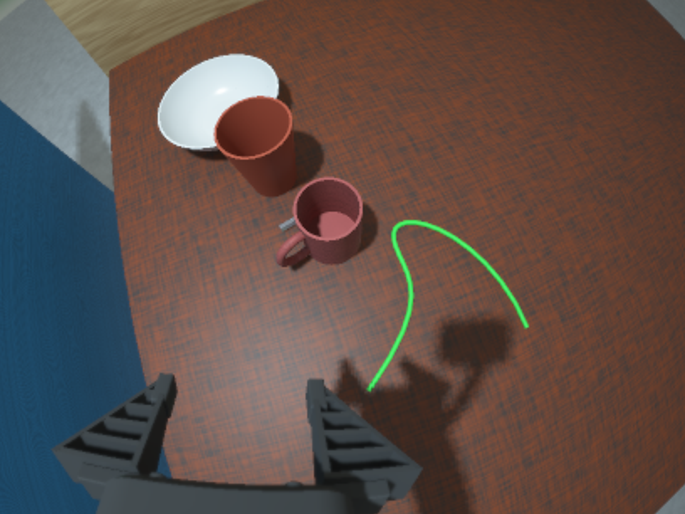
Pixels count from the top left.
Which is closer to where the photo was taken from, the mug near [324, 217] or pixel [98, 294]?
the mug near [324, 217]
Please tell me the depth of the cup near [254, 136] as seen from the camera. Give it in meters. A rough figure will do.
0.40 m
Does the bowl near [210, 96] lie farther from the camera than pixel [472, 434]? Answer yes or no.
yes
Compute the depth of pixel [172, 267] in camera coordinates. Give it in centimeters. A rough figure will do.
41 cm
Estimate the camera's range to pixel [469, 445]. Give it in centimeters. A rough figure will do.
34 cm
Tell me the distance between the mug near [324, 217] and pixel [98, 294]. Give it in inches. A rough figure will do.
24 in
